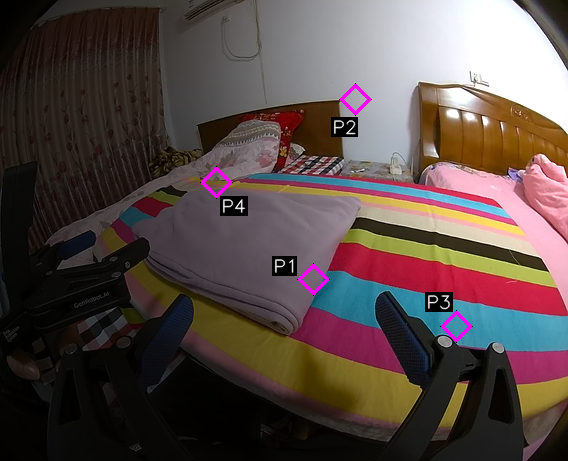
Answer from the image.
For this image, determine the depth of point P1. 9 in
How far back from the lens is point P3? 6 in
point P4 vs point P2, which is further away point P2
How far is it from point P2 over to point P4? 51 in
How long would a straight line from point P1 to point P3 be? 7 in
